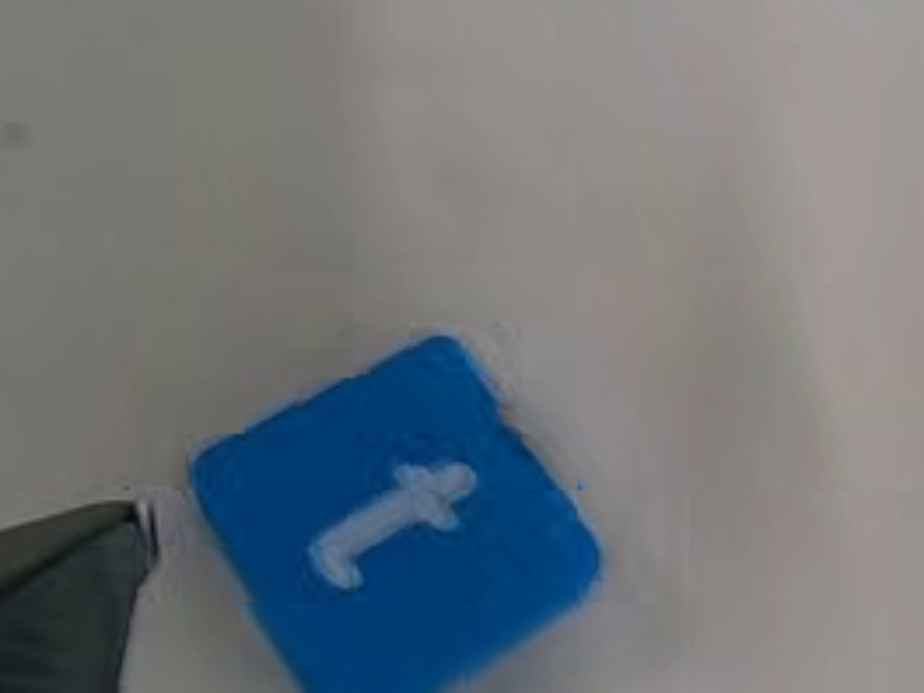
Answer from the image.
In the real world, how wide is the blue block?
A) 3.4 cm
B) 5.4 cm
A
